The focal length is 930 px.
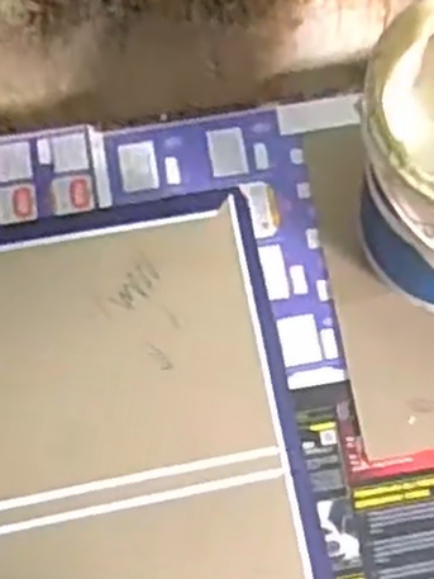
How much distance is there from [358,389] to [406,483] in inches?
3.39

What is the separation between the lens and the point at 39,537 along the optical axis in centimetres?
62.6

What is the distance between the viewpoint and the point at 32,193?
845 mm

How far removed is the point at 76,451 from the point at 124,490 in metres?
0.05

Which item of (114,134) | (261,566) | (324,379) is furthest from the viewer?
(114,134)

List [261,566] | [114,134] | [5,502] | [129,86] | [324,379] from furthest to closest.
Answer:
[129,86]
[114,134]
[324,379]
[5,502]
[261,566]

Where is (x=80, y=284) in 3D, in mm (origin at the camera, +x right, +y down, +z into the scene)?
(-96, -2, 684)

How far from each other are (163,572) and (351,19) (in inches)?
22.54

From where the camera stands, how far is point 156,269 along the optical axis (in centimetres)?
69.4

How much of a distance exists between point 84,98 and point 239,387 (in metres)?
0.43

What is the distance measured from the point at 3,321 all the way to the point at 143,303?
0.321 feet

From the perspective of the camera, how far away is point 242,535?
23.89 inches

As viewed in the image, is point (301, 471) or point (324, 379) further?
point (324, 379)

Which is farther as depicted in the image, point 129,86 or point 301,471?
point 129,86

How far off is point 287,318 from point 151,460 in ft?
0.60

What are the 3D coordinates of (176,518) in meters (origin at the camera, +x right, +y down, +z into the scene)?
(-0.028, 0.154, 0.617)

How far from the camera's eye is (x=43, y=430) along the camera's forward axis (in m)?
0.67

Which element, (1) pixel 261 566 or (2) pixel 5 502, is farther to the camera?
(2) pixel 5 502

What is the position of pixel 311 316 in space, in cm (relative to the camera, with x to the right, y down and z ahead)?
(8.0, 2.2, 78.0)

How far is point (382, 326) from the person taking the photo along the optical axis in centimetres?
76.6

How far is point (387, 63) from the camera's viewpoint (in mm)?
649

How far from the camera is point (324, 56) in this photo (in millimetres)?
962

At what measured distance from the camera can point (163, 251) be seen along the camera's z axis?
69.7 centimetres
